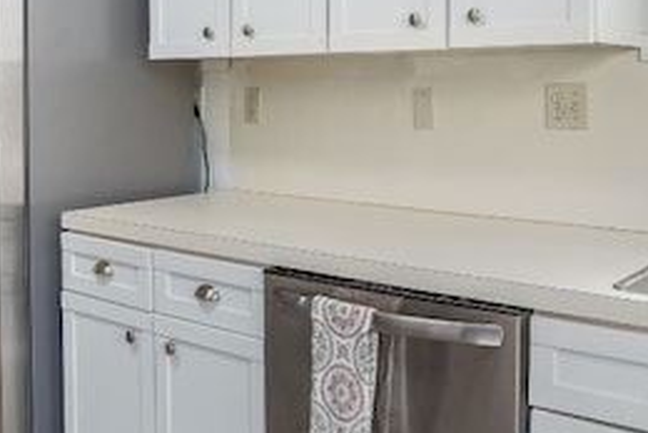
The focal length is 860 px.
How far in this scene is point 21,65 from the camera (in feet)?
7.75

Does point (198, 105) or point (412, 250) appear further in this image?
point (198, 105)

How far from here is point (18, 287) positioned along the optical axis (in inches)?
96.5

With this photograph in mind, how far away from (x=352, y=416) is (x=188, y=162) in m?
1.36

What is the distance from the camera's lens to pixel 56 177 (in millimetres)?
2481

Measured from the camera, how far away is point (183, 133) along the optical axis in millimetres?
2842

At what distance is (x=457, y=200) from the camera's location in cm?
235

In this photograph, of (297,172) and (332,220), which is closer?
(332,220)

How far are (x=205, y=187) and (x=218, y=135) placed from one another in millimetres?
181

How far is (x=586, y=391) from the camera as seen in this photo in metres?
1.50

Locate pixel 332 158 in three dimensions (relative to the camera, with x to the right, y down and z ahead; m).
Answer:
(0.03, -0.18, 2.62)

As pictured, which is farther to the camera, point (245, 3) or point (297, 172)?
point (297, 172)

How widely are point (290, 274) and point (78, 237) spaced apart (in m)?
0.80

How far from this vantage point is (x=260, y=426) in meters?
1.98

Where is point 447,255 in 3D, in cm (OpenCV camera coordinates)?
(26, 8, 179)

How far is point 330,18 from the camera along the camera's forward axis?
212cm

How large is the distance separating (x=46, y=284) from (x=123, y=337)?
0.34 meters

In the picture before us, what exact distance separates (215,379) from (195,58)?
1.02 meters

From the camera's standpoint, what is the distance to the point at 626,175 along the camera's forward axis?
203cm

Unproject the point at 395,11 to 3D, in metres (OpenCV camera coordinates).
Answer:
(0.17, -0.49, 1.99)

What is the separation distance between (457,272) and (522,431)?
0.98ft

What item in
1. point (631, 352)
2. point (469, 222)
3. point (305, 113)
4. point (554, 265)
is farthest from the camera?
point (305, 113)

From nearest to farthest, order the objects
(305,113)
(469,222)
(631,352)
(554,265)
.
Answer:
(631,352)
(554,265)
(469,222)
(305,113)
